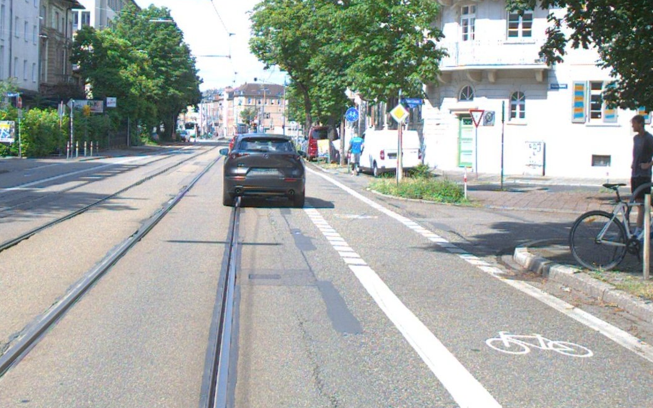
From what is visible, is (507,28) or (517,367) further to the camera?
(507,28)

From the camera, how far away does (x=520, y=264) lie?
45.0 feet

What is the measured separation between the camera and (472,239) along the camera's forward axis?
16.9m

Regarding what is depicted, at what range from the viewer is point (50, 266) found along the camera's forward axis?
11.4 m

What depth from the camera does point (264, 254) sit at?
13.2 meters

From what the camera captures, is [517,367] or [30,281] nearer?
[517,367]

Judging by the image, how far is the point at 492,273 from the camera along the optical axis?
1242 cm

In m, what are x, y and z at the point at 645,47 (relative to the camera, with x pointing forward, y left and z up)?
(24.34, -7.58, 3.57)

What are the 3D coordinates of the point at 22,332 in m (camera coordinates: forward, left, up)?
(7.77, 2.36, -0.95)

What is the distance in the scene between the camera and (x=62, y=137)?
188 ft

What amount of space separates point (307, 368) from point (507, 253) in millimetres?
8575

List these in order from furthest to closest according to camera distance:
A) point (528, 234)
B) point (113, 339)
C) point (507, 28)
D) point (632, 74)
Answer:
point (507, 28)
point (632, 74)
point (528, 234)
point (113, 339)

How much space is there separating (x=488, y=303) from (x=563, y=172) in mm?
34182

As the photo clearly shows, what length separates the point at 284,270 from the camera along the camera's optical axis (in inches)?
460

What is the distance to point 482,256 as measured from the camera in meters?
14.4

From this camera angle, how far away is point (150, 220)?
1790cm

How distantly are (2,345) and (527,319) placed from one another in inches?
180

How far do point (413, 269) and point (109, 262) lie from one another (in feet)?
12.1

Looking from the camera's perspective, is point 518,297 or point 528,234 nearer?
point 518,297

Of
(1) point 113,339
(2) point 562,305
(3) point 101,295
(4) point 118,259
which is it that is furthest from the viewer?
(4) point 118,259

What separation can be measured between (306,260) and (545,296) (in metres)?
3.15

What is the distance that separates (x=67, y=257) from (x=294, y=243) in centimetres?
352

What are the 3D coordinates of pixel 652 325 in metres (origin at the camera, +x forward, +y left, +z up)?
(9.34, -2.92, -1.03)
